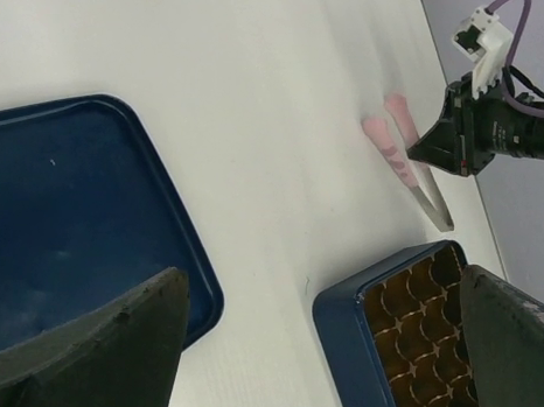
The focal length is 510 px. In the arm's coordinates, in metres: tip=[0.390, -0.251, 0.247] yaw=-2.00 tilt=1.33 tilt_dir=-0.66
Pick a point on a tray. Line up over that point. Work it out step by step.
Tray: at (6, 215)
Going straight down, the gripper lands at: (70, 342)
Gap right in the picture ≈ -0.049 m
Gap up in the picture ≈ 0.071 m
Picture right, in the arm's axes = (cos(yaw), sin(yaw)) = (cos(-2.00), sin(-2.00)) = (-0.416, -0.909)
Picture up, in the arm's axes = (-sin(yaw), cos(yaw)) = (0.909, -0.416)
Move = gap right * picture right + gap up * picture up = -0.049 * (-0.416, -0.909) + 0.071 * (0.909, -0.416) = (0.085, 0.015) m
Goal = tip + move = (0.390, -0.251) + (0.085, 0.015) = (0.475, -0.236) m
Length of the move = sqrt(0.085^2 + 0.015^2) = 0.086 m
Lined up already (within 0.02 m)? 0.086 >= 0.02, so no
